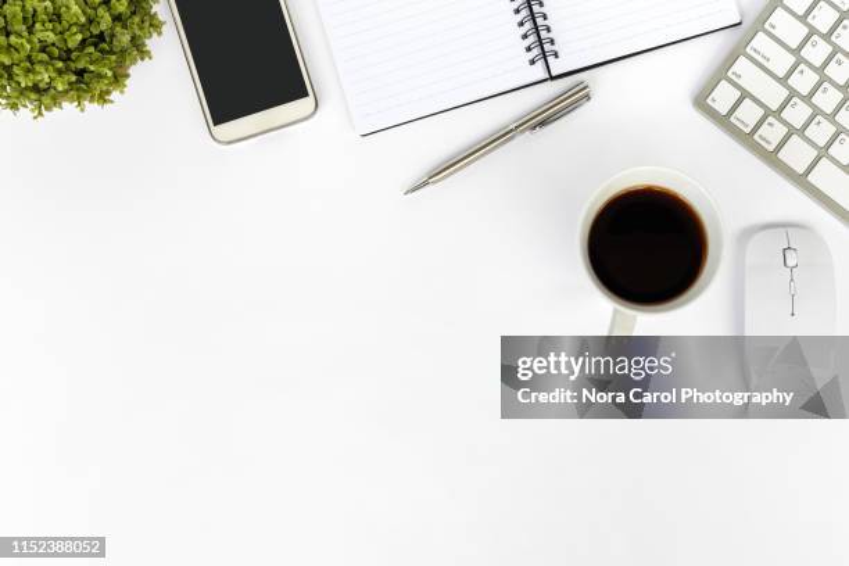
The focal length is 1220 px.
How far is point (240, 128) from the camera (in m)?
0.826
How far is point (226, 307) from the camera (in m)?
0.844
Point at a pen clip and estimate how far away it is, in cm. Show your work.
Pixel: (559, 115)
Opposite edges: (530, 132), (590, 96)
Size in pixels = sqrt((590 - 530)^2 + (132 - 96)^2) = 70 px
Physical size ≈ 4.6 cm
Distance = focal length * physical size / size in pixels = 1220 * 4.6 / 70 = 80.2 cm
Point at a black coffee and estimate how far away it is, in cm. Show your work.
Pixel: (648, 246)
Opposite edges: (591, 228), (704, 264)
Size in pixels = sqrt((704 - 591)^2 + (264 - 228)^2) = 119 px
Physical size ≈ 7.5 cm
Distance = focal length * physical size / size in pixels = 1220 * 7.5 / 119 = 76.9 cm
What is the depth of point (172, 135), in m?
0.838
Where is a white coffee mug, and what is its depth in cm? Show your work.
Pixel: (684, 193)
Opposite edges: (631, 333), (670, 169)
Size in pixels = sqrt((670 - 631)^2 + (333 - 169)^2) = 169 px
Physical size ≈ 10.4 cm
Distance = focal length * physical size / size in pixels = 1220 * 10.4 / 169 = 75.1 cm
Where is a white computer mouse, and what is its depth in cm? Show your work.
Pixel: (790, 285)
Opposite edges: (783, 228), (795, 335)
Size in pixels = sqrt((795 - 783)^2 + (335 - 228)^2) = 108 px
Physical size ≈ 7.0 cm
Distance = focal length * physical size / size in pixels = 1220 * 7.0 / 108 = 79.1 cm
